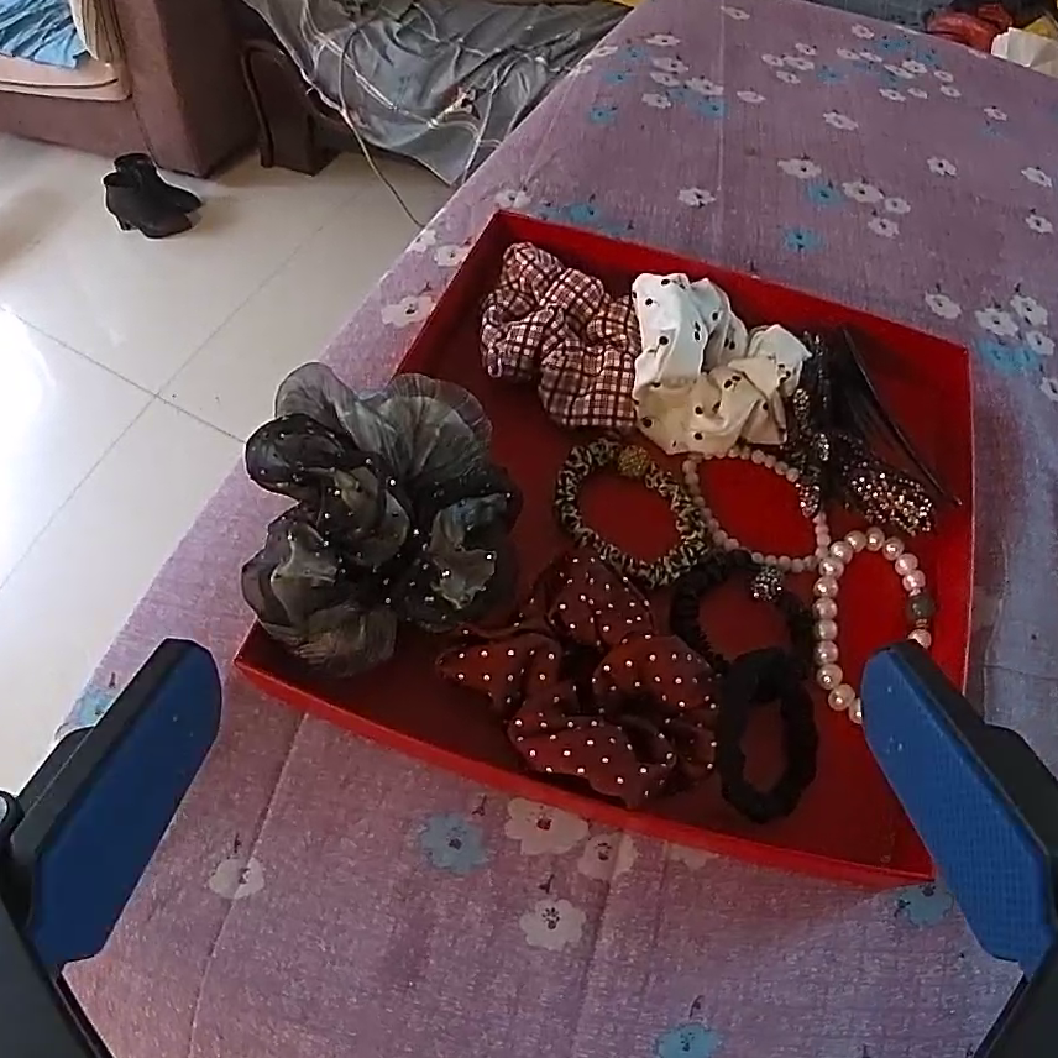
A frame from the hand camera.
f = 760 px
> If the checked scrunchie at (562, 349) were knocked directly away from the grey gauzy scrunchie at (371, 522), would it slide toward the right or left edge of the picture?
Right.
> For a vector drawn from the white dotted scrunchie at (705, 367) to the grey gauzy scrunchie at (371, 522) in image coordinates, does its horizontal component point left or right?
Left.
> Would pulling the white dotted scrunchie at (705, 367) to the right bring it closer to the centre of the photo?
No.
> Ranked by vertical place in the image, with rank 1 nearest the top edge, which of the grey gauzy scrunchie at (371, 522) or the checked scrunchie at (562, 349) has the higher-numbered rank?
The grey gauzy scrunchie.
